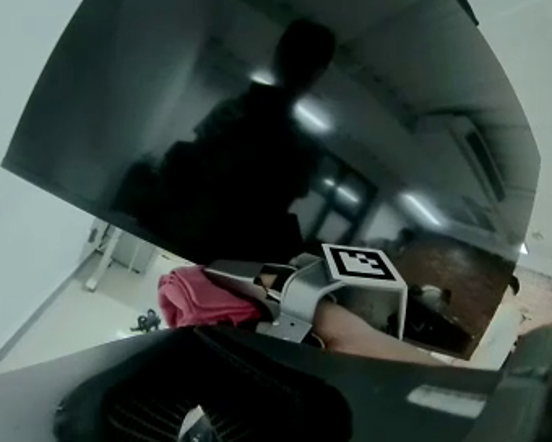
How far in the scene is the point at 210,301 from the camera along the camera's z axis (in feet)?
0.810

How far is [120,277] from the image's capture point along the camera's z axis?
69.49 inches

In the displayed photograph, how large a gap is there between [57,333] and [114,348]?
1.410 meters

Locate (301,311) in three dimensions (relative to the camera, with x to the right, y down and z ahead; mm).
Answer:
(23, 76, 214)

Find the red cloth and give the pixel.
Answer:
(203, 299)

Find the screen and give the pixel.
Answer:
[309, 101]

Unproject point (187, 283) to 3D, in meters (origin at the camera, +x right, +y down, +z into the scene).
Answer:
(-0.088, 0.067, 0.244)

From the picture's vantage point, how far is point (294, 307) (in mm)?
214

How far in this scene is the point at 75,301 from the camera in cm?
115.7

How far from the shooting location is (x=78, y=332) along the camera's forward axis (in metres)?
1.013

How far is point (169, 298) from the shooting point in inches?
9.65

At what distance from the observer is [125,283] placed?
1.745 m

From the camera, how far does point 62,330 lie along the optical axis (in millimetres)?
928
